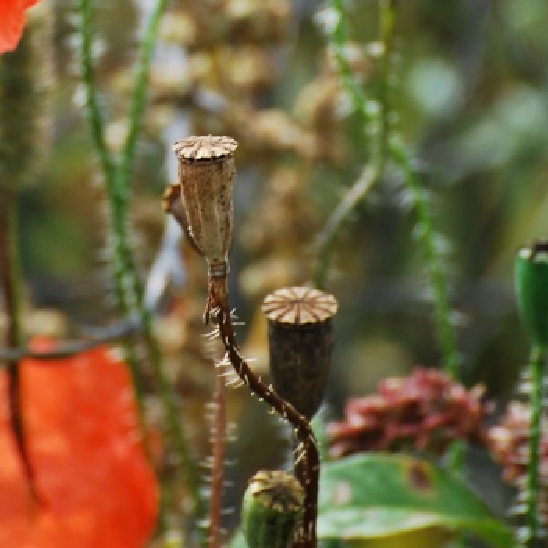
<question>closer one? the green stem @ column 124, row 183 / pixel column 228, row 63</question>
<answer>The green stem @ column 124, row 183</answer>
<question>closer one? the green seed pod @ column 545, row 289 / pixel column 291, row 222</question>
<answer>The green seed pod @ column 545, row 289</answer>
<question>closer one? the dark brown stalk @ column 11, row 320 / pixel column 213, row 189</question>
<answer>Pixel column 213, row 189</answer>
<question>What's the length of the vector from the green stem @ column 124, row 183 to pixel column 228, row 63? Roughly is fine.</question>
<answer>96 mm</answer>
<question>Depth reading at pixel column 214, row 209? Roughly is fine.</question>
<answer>367 mm</answer>
